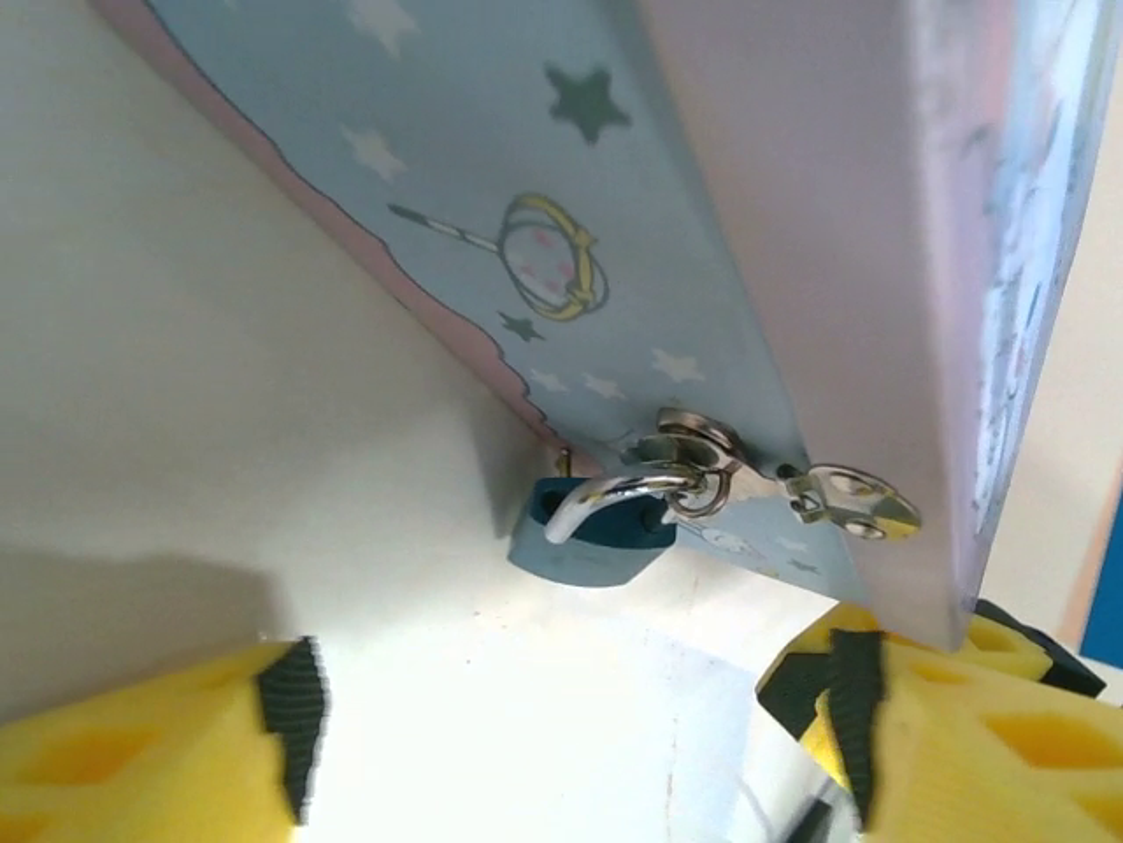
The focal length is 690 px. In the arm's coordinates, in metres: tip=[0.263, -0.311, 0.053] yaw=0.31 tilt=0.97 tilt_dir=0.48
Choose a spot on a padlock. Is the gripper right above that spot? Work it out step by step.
Padlock: at (588, 541)
Spot straight below the gripper: (393, 595)
Error right in the picture ≈ 0.019 m
Error up in the picture ≈ 0.010 m
Picture right, in the arm's axes = (cos(yaw), sin(yaw)) = (cos(0.31), sin(0.31)) = (0.952, 0.305)
Picture up, in the arm's axes = (-sin(yaw), cos(yaw)) = (-0.305, 0.952)
Move = error right × picture right + error up × picture up = 0.019 × (0.952, 0.305) + 0.010 × (-0.305, 0.952) = (0.015, 0.015) m
New position = tip + move = (0.263, -0.311) + (0.015, 0.015) = (0.278, -0.296) m
Length of the move = √(0.015² + 0.015²) = 0.021 m
Lined up (within 0.02 m)? 0.021 ≥ 0.02, so no
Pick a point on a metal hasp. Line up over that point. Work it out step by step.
Metal hasp: at (772, 489)
Spot straight below the gripper: (393, 595)
Error right in the picture ≈ 0.025 m
Error up in the picture ≈ 0.022 m
Picture right, in the arm's axes = (cos(yaw), sin(yaw)) = (cos(0.31), sin(0.31)) = (0.952, 0.305)
Picture up, in the arm's axes = (-sin(yaw), cos(yaw)) = (-0.305, 0.952)
Move = error right × picture right + error up × picture up = 0.025 × (0.952, 0.305) + 0.022 × (-0.305, 0.952) = (0.017, 0.029) m
New position = tip + move = (0.263, -0.311) + (0.017, 0.029) = (0.280, -0.282) m
Length of the move = √(0.017² + 0.029²) = 0.034 m
Lined up already (within 0.02 m)? 0.034 ≥ 0.02, so no
